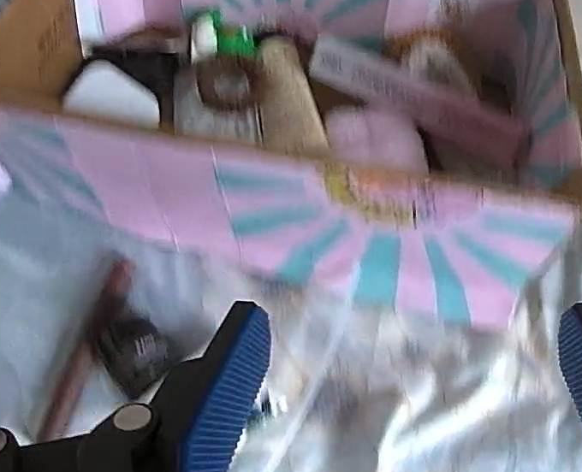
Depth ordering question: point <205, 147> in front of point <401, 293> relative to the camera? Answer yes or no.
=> Yes
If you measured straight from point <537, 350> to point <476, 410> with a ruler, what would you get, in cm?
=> 4.7 centimeters
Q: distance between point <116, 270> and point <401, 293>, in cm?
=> 14.8 centimeters
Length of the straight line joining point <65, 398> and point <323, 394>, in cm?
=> 12.5 centimeters
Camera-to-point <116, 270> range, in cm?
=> 27.0 centimeters
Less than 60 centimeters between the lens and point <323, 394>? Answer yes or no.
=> Yes
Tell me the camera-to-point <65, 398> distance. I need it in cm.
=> 23.1 centimeters
